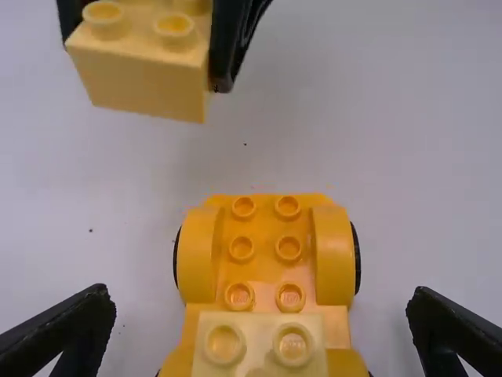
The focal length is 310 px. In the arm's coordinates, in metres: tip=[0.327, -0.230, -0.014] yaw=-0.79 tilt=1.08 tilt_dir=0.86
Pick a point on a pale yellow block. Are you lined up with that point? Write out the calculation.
Pale yellow block: pixel (258, 345)
Where the gripper would land if lowered vertically: (259, 302)
Gap right in the picture ≈ 0.002 m
Gap up in the picture ≈ -0.015 m
Picture right, in the arm's axes = (cos(yaw), sin(yaw)) = (cos(-0.79), sin(-0.79)) = (0.704, -0.710)
Picture up, in the arm's axes = (-sin(yaw), cos(yaw)) = (0.710, 0.704)
Move = gap right × picture right + gap up × picture up = 0.002 × (0.704, -0.710) + (-0.015) × (0.710, 0.704) = (-0.009, -0.012) m
Target = tip + move = (0.327, -0.230) + (-0.009, -0.012) = (0.318, -0.242) m
Length of the move = √((-0.009)² + (-0.012)²) = 0.015 m
Lined up (within 0.02 m)? 0.015 < 0.02, so yes
